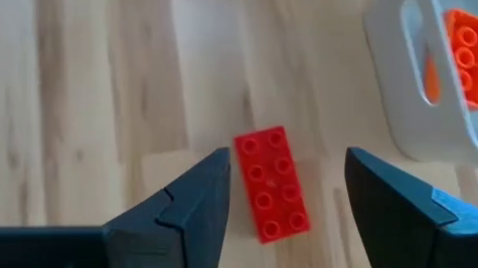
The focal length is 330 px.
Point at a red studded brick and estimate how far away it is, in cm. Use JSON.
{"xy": [273, 183], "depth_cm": 19.2}
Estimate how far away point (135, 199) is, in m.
0.20
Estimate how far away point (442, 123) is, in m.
0.16
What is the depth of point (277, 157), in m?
0.19
